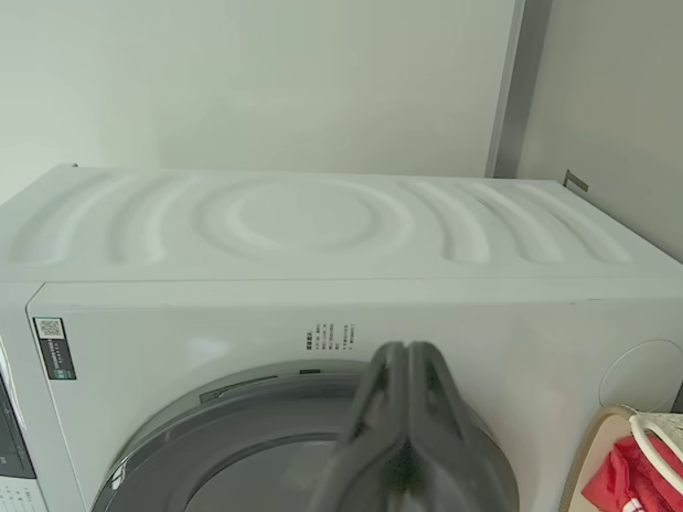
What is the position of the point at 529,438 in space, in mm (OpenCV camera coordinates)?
(211, 204, 575)

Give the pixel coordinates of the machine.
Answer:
[344,233]

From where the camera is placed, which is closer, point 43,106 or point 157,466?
point 157,466

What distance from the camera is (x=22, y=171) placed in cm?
110.0

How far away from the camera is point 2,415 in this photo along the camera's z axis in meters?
0.51

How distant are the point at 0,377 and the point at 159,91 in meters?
0.71

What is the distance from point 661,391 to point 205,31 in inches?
36.75

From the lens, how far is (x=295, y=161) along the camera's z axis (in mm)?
1133

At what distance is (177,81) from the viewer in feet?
3.52

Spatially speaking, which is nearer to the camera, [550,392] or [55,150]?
[550,392]

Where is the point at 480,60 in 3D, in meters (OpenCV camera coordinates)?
(0.267, -0.369, 1.097)

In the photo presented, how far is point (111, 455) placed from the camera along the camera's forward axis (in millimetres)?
541

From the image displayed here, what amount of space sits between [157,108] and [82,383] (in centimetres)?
69.5

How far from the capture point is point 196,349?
52.0 centimetres

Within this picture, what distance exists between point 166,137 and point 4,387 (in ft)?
2.27

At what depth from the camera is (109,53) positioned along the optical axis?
1.05 metres

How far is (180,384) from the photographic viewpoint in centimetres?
52.9
